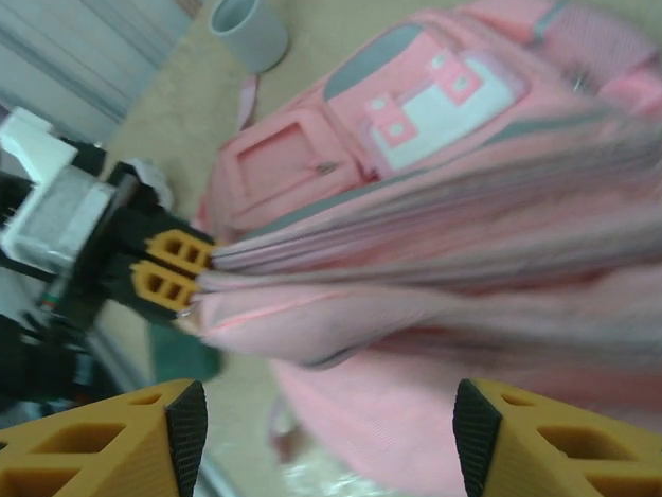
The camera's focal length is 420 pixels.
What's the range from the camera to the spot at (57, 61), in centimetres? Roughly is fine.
61
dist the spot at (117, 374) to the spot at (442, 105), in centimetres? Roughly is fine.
46
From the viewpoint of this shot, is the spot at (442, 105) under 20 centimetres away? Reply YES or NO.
NO.
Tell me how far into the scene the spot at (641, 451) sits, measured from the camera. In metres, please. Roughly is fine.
0.06
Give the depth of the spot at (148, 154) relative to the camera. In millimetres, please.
598
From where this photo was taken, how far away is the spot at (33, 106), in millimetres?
613
